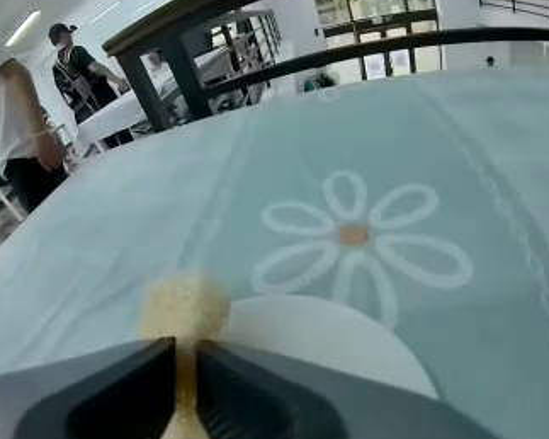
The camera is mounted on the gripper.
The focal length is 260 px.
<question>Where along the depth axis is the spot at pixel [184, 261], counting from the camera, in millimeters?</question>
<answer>That's 213 mm.</answer>
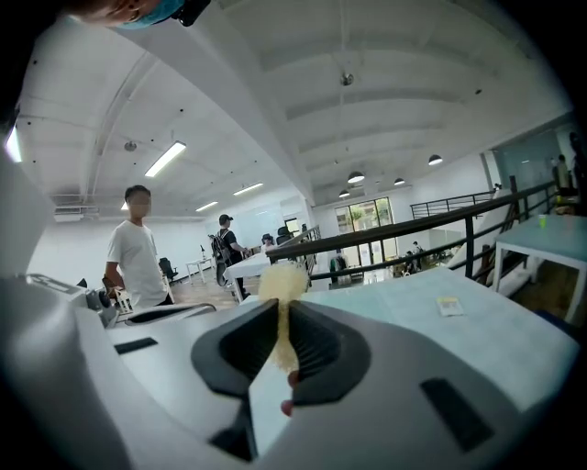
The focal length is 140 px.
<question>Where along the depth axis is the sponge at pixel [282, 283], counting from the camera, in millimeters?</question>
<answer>That's 116 mm.</answer>
